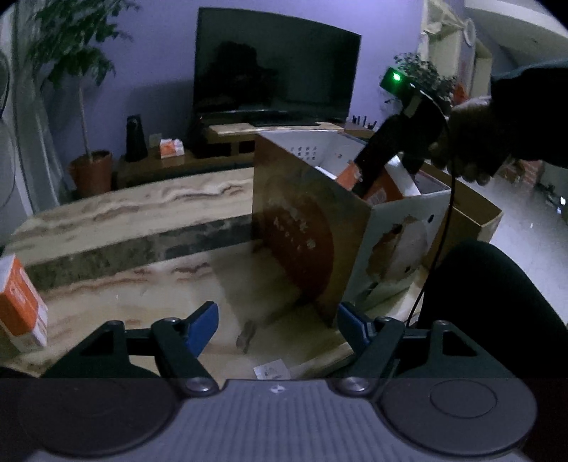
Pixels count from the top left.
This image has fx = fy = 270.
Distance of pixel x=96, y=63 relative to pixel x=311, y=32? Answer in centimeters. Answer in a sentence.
The estimated distance from pixel x=96, y=63 to pixel x=311, y=32 is 118.5 centimeters.
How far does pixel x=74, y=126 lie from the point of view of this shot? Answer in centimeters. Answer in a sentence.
The range from the camera to pixel x=74, y=126 is 109.6 centimeters.
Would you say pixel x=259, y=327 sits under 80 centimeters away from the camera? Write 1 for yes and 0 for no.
1
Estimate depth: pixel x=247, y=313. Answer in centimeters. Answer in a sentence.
The z-distance from the camera to pixel x=247, y=313 is 41.0 centimeters.
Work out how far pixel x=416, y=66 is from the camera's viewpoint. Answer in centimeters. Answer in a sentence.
The distance from the camera to pixel x=416, y=66 is 161.0 centimeters.
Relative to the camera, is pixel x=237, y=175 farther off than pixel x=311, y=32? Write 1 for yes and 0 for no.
0
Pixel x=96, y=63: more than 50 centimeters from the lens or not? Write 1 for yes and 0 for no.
1
